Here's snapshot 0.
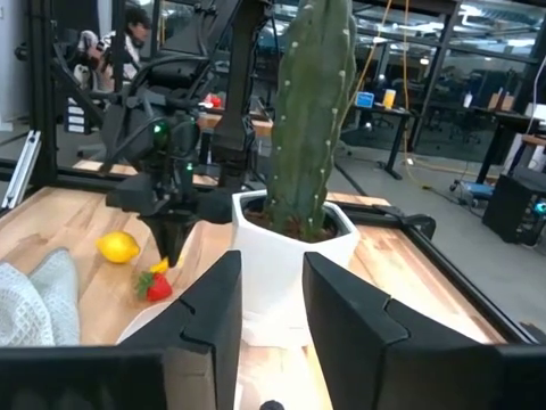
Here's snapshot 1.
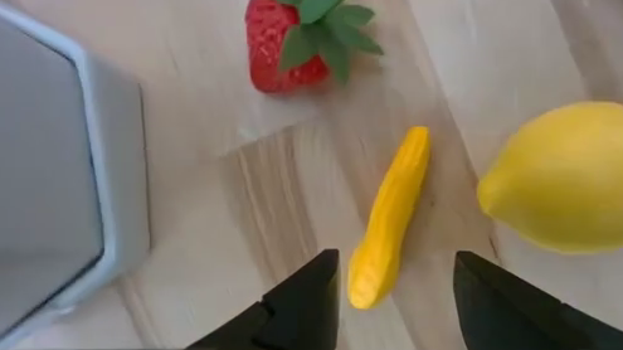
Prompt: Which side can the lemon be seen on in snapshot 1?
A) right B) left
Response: A

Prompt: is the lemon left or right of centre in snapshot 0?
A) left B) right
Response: A

